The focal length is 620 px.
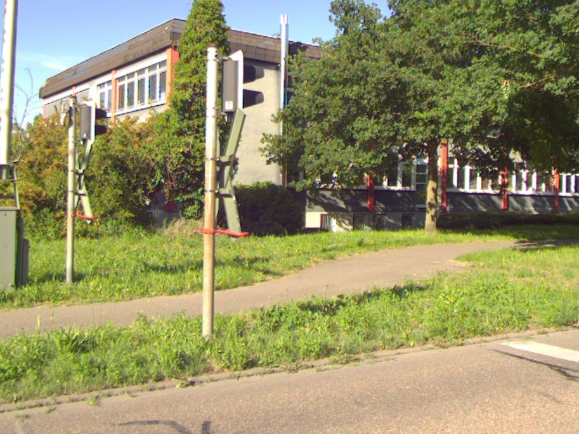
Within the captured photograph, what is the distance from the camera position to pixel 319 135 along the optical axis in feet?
77.3

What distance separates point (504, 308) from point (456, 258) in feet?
24.0

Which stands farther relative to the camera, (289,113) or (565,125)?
(289,113)

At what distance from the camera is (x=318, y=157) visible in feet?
71.9

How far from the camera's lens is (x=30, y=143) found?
21067 mm

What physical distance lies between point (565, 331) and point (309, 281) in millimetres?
4343

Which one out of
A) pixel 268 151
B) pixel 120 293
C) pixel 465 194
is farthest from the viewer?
pixel 465 194

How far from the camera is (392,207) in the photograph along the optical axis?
3535 centimetres

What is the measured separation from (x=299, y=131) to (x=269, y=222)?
18.5 feet

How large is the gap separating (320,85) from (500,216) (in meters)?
17.1

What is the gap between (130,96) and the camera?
114 ft

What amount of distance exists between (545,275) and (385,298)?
220 inches

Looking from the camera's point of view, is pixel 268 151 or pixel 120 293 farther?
pixel 268 151

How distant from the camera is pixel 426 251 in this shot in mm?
17014

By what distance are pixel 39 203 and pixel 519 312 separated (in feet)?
47.4

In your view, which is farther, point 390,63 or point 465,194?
point 465,194

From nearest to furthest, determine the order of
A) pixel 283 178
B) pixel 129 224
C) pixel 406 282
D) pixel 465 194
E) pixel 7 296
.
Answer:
pixel 7 296, pixel 406 282, pixel 129 224, pixel 283 178, pixel 465 194

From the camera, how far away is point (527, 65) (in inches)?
550

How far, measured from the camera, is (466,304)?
8.23 meters

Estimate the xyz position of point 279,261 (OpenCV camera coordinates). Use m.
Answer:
(-0.23, 0.87, 13.05)

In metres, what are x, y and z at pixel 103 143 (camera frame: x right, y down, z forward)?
(-5.42, -2.05, 17.64)

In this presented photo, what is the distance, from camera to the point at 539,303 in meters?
8.70

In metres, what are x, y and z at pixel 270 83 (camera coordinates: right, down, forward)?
(-0.96, -6.15, 29.62)
